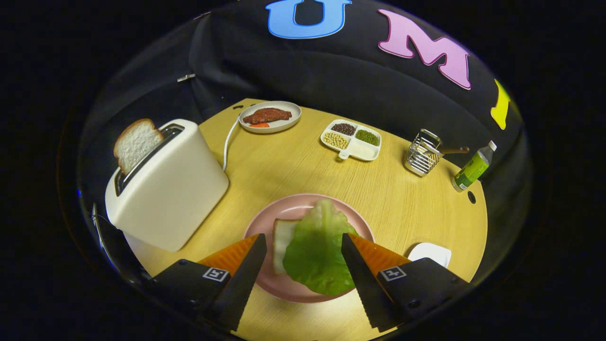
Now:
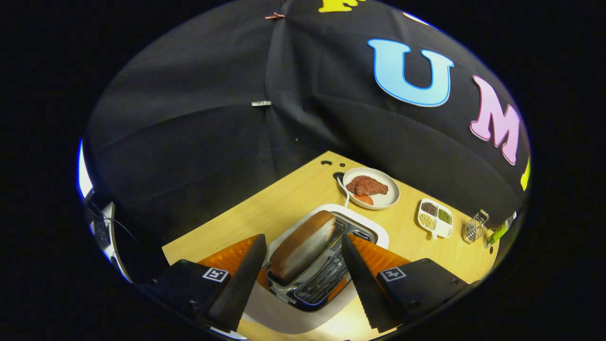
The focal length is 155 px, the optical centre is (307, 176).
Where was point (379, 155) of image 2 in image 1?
[289, 90]
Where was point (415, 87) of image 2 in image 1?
[307, 26]
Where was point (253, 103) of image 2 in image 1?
[178, 79]
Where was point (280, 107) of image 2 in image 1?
[203, 75]
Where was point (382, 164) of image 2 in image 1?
[294, 97]
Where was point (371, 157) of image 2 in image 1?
[283, 93]
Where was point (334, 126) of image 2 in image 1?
[246, 77]
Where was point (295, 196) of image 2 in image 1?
hidden
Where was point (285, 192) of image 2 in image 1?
hidden
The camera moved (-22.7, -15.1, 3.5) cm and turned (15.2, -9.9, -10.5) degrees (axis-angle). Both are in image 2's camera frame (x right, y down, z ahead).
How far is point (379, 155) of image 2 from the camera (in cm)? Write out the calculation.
In image 1: (289, 90)
Lens distortion: too large to triangulate
Depth: about 63.6 cm
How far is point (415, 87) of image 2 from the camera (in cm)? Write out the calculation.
In image 1: (307, 26)
Lens distortion: too large to triangulate
Depth: about 36.8 cm
